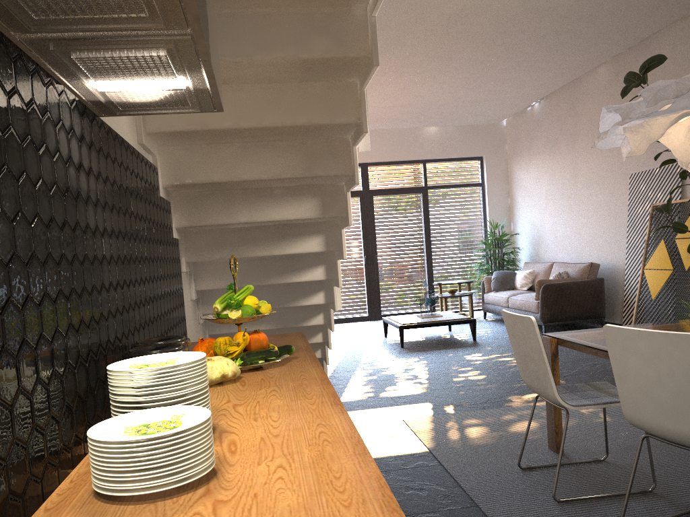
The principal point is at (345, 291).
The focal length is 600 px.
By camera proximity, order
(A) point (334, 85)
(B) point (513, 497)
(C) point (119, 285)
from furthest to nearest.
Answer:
(B) point (513, 497) → (A) point (334, 85) → (C) point (119, 285)

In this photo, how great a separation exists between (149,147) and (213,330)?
76.8 inches

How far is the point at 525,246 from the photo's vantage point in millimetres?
10738

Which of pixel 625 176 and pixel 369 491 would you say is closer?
pixel 369 491

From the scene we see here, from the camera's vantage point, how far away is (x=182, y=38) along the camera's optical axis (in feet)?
3.69

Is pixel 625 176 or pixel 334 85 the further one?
pixel 625 176

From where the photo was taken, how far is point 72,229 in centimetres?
134

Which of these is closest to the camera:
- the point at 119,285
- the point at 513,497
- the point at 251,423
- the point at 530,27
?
the point at 251,423

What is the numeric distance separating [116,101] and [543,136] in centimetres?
933

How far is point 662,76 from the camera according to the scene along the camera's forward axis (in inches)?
270

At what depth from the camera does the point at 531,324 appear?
2.86m

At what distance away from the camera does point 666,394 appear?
224 centimetres

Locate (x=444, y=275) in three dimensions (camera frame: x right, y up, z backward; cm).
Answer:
(189, 30, -1134)

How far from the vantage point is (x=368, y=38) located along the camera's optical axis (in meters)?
2.13

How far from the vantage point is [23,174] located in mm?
1081

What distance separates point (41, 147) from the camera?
1184 mm

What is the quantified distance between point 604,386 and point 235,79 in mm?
2454

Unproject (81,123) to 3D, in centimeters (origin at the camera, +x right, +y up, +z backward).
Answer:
(-65, 42, -148)

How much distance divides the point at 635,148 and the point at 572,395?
1.27 meters

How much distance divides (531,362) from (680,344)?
0.94 m

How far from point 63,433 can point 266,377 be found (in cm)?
89

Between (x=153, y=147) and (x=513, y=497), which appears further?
(x=513, y=497)

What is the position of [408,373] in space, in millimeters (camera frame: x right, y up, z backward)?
(659, -849, -6173)
